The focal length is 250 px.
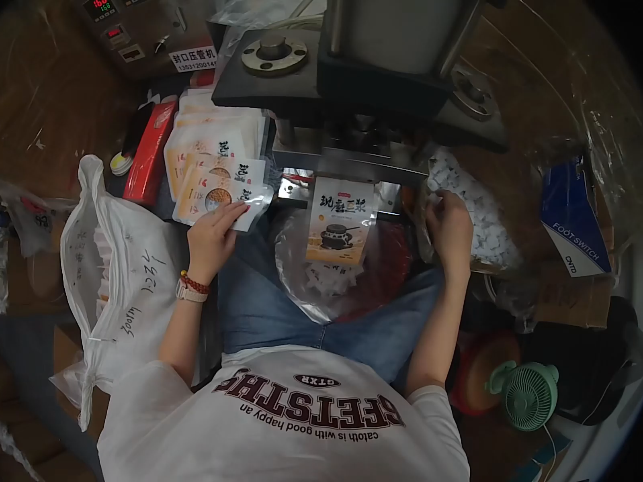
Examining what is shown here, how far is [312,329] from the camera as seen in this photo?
52.7 centimetres

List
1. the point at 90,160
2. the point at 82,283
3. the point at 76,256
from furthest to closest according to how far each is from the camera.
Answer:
the point at 82,283, the point at 76,256, the point at 90,160

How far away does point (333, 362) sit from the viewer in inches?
13.64

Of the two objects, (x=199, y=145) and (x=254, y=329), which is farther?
(x=254, y=329)

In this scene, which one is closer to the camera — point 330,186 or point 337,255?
point 330,186

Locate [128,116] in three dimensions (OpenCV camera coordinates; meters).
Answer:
(-0.450, -0.308, 0.402)

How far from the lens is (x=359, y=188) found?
380mm

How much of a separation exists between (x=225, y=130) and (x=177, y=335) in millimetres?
367

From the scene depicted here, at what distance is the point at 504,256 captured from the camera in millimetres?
365

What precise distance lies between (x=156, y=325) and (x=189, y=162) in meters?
0.31

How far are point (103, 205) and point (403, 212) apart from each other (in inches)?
20.81

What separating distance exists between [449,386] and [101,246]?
1038 mm

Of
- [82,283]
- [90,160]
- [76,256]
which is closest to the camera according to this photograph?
[90,160]

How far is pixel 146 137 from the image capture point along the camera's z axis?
14.71 inches

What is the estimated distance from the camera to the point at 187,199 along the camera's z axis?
0.40 m

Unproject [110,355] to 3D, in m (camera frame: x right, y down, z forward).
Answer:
(-0.392, 0.216, 0.301)

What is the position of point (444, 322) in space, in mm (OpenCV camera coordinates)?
(192, 122, 335)

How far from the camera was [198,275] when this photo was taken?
0.35 metres

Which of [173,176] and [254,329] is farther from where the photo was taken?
[254,329]

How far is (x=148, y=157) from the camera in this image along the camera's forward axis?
0.37m

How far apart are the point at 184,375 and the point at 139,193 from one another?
1.114 feet

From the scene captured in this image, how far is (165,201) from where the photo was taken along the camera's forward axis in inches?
15.87

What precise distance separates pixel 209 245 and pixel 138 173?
0.22 m
